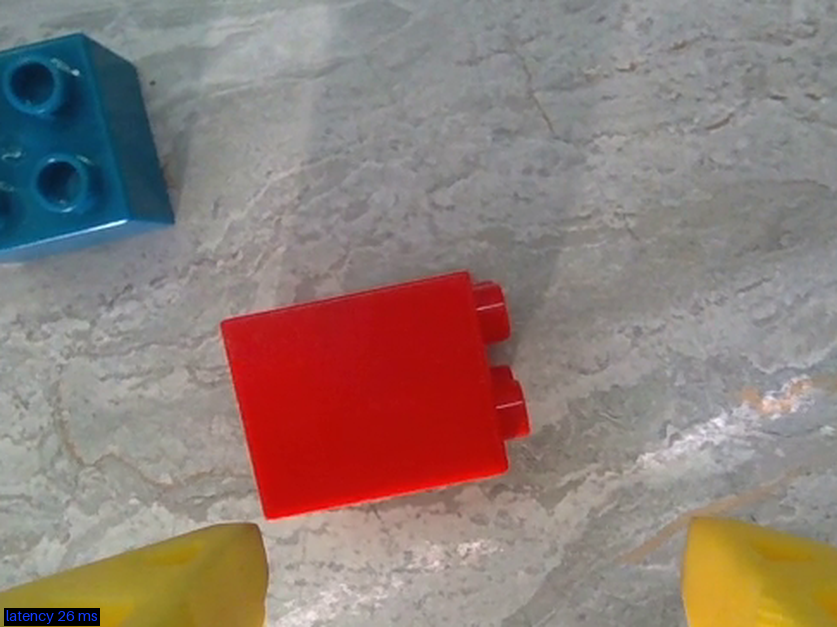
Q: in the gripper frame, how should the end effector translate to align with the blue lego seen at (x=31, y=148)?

Left: 73 millimeters, up: 47 millimeters

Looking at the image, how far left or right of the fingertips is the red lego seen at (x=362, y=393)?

Left: 17 millimeters

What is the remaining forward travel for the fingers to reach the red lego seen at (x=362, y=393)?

19 millimeters

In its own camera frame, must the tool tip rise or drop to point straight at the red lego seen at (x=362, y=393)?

Up

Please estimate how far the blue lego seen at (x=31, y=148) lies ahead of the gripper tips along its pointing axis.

41 millimeters

